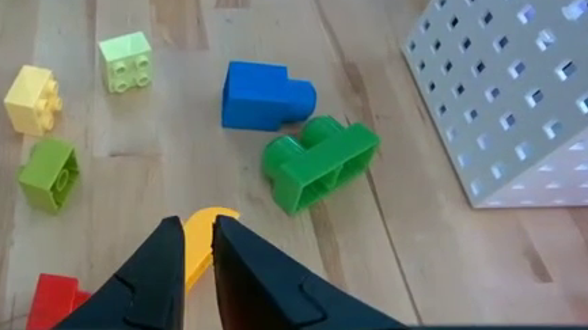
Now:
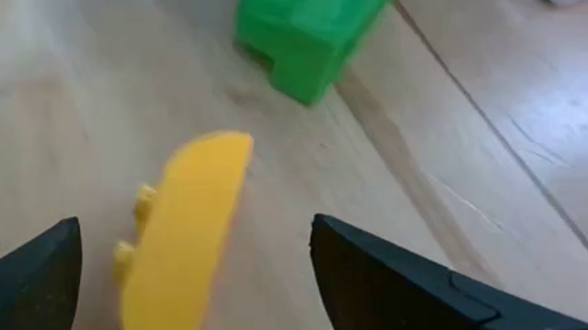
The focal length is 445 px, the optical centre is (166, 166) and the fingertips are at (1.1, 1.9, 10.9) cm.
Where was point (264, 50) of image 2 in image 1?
[271, 177]
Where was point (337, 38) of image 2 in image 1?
[303, 183]
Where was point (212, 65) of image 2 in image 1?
[244, 176]
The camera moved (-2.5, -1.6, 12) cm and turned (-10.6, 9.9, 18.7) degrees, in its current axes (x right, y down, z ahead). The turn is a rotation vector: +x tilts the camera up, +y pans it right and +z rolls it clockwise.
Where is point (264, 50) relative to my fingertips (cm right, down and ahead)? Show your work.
In image 1: (271, 177)
Lens distortion: small
With the camera's turn undone = (271, 177) rotated by (10.6, -9.9, -18.7) degrees = (179, 74)
Disparity in x = 179 - 264 = -85 px
Pixels from centre = 179 - 166 = 13 px
Depth = (focal length * move right - pixels from centre * move ahead) / disparity = (445 * (-2.5) - 13 * 12) / (-85) = (-1112.5 - 156) / (-85) = -1268.5 / (-85) = 14.9 cm
Right of the camera = (x - centre x) * depth / focal length = (264 - 166) * 14.9 / 445 = 3.3 cm
Down from the camera = (y - centre y) * depth / focal length = (50 - 166) * 14.9 / 445 = -3.9 cm
From the fingertips = (right, down, depth) - fingertips = (3.3, -3.9, 14.9) - (1.1, 1.9, 10.9) = (2.2, -5.8, 4.0) cm
Is that point where the fingertips would close? no
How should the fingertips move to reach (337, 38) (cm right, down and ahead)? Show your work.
In image 1: (303, 183)
Lens distortion: small
With the camera's turn undone = (303, 183) rotated by (10.6, -9.9, -18.7) degrees = (210, 70)
Disparity in x = 210 - 337 = -127 px
Pixels from centre = 210 - 166 = 44 px
Depth = (focal length * move right - pixels from centre * move ahead) / disparity = (445 * (-2.5) - 44 * 12) / (-127) = (-1112.5 - 528) / (-127) = -1640.5 / (-127) = 12.9 cm
Right of the camera = (x - centre x) * depth / focal length = (337 - 166) * 12.9 / 445 = 5.0 cm
Down from the camera = (y - centre y) * depth / focal length = (38 - 166) * 12.9 / 445 = -3.7 cm
From the fingertips = (right, down, depth) - fingertips = (5.0, -3.7, 12.9) - (1.1, 1.9, 10.9) = (3.9, -5.6, 2.0) cm
Is that point where the fingertips would close? no
